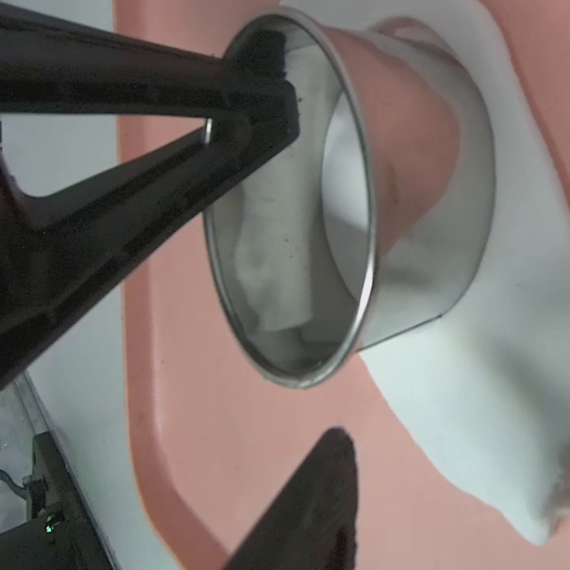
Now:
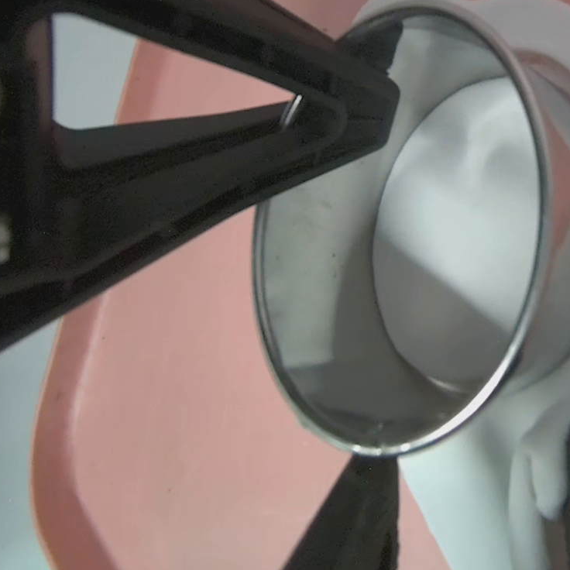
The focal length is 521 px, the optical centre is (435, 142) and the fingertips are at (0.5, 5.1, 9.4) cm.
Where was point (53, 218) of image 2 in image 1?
[24, 269]
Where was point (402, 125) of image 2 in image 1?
[317, 113]
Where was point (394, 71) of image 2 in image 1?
[290, 70]
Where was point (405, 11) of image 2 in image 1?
[259, 21]
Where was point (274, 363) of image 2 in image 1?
[240, 337]
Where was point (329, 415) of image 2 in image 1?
[288, 364]
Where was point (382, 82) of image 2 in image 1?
[273, 84]
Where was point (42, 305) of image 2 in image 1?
[37, 335]
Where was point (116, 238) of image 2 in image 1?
[80, 271]
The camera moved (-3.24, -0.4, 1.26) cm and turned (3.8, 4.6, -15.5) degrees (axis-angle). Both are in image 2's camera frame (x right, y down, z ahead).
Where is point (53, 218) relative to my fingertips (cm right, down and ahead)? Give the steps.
Match in image 1: (24, 269)
Lens distortion: small
Without the rotation = (24, 269) rotated by (-3.8, -4.6, 15.5) degrees = (-80, 185)
Disparity in x = -80 - 53 = -133 px
Pixels from centre = -80 - 435 = -515 px
Depth = (focal length * move right - pixels from centre * move ahead) / disparity = (521 * (-3.24) - (-515) * 1.26) / (-133) = (-1688.04 - (-648.9)) / (-133) = -1039.14 / (-133) = 7.8 cm
Right of the camera = (x - centre x) * depth / focal length = (53 - 435) * 7.8 / 521 = -5.7 cm
Down from the camera = (y - centre y) * depth / focal length = (218 - 142) * 7.8 / 521 = 1.1 cm
Offset = (right, down, depth) - fingertips = (-5.7, 1.1, 7.8) - (0.5, 5.1, 9.4) = (-6.2, -4.0, -1.6) cm
Between the fingers? no
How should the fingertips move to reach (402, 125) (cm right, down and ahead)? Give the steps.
Match in image 1: (317, 113)
Lens distortion: small
Without the rotation = (317, 113) rotated by (-3.8, -4.6, 15.5) degrees = (281, 110)
Disparity in x = 281 - 402 = -121 px
Pixels from centre = 281 - 435 = -154 px
Depth = (focal length * move right - pixels from centre * move ahead) / disparity = (521 * (-3.24) - (-154) * 1.26) / (-121) = (-1688.04 - (-194.04)) / (-121) = -1494 / (-121) = 12.3 cm
Right of the camera = (x - centre x) * depth / focal length = (402 - 435) * 12.3 / 521 = -0.8 cm
Down from the camera = (y - centre y) * depth / focal length = (125 - 142) * 12.3 / 521 = -0.4 cm
Offset = (right, down, depth) - fingertips = (-0.8, -0.4, 12.3) - (0.5, 5.1, 9.4) = (-1.3, -5.5, 2.9) cm
Between the fingers? no
